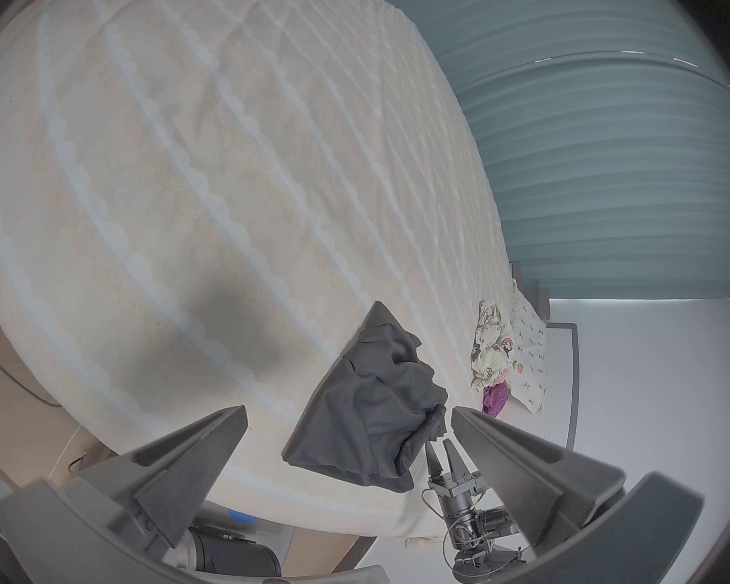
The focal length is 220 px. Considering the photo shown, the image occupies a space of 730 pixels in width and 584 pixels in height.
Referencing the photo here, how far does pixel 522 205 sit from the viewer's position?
1276 millimetres

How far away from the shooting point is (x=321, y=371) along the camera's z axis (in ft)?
0.707

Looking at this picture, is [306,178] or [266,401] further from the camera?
[306,178]

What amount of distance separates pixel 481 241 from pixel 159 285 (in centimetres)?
83.9

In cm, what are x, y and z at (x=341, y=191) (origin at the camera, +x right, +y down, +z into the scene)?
(-2.6, -11.9, 24.8)

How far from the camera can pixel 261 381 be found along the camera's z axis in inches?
6.64

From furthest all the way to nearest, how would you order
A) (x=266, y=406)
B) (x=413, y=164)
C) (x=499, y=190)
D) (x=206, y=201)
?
(x=499, y=190) → (x=413, y=164) → (x=266, y=406) → (x=206, y=201)

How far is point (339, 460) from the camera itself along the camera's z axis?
20.4 cm

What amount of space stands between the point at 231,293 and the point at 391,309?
212mm

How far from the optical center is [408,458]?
28.6 centimetres

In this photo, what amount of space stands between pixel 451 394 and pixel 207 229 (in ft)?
1.831

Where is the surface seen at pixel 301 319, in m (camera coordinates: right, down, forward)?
(-0.060, 0.026, 0.202)

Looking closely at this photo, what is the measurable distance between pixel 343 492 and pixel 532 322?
1.490 metres

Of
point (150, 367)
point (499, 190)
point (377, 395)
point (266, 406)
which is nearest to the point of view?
point (150, 367)

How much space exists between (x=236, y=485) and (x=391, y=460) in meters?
0.221

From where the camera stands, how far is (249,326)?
16.5 cm

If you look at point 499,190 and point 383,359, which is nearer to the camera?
point 383,359

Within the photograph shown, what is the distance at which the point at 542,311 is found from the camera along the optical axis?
1441mm

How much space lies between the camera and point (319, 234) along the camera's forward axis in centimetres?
22.3

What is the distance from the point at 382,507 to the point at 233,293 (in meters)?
0.431

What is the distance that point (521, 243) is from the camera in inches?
57.74

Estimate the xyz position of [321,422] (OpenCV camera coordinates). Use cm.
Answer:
(-4.2, 13.1, 19.8)

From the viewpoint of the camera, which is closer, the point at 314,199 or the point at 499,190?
the point at 314,199
